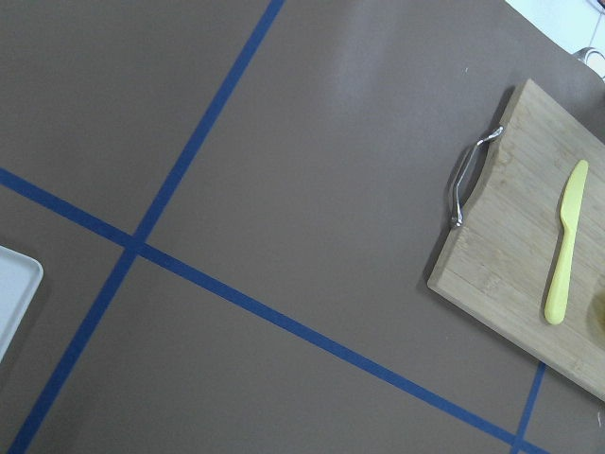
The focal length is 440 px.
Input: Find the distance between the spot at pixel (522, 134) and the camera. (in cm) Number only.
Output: 43.7
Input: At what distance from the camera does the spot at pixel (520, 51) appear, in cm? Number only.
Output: 46.5
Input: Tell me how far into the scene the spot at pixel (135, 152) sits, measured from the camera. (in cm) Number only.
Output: 33.4
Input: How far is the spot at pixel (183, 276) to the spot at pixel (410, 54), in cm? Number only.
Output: 29.3
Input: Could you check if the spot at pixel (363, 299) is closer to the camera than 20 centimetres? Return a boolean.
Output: False
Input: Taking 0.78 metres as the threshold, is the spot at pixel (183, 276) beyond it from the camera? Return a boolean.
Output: False
